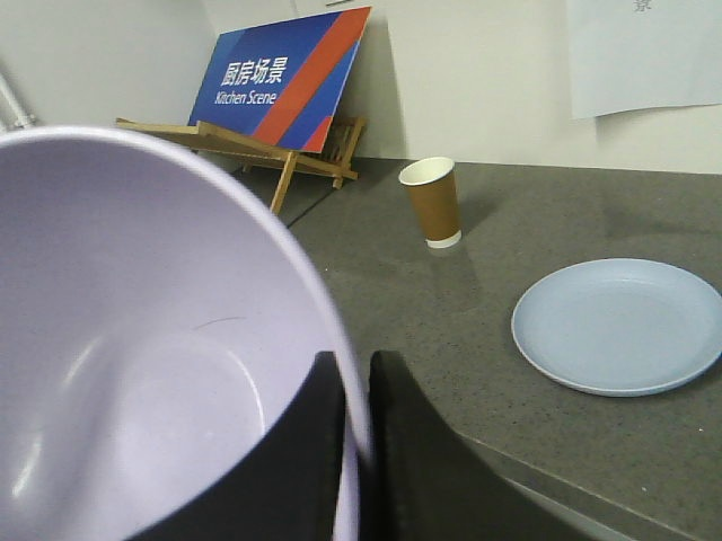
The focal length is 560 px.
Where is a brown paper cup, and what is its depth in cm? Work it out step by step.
Pixel: (434, 203)
Edge pixels: (425, 159), (434, 248)
Span in the image = √((434 - 425)² + (248 - 159)²) = 89 px
True span ≈ 15.1 cm
Depth = focal length × true span / span in the image = 560 × 15.1 / 89 = 95.0 cm
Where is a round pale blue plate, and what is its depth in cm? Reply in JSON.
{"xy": [621, 327], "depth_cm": 66.1}
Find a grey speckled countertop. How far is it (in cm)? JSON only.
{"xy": [451, 327], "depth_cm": 76.2}
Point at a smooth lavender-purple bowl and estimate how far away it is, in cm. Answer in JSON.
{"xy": [148, 339], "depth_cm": 16.3}
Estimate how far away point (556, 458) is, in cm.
55.5
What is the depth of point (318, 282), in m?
0.119
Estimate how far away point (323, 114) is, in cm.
109.6
